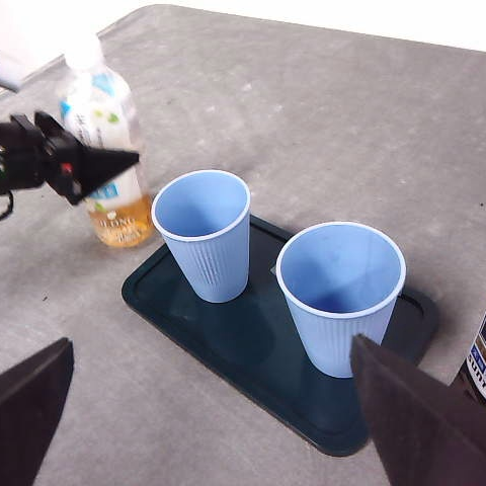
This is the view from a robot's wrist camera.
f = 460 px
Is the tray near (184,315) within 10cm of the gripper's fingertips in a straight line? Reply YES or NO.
NO
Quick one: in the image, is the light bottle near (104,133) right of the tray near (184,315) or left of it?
left
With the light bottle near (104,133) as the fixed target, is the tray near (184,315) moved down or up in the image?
up
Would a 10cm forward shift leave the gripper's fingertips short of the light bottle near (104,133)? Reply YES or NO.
YES
